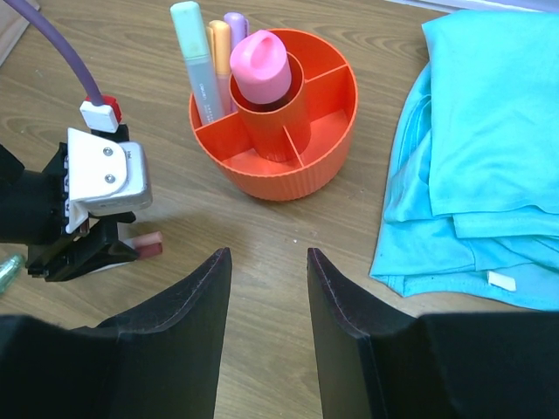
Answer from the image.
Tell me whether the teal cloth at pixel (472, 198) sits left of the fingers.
No
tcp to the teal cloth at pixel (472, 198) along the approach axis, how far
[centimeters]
13.8cm
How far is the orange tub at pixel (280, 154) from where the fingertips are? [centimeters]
20.4cm
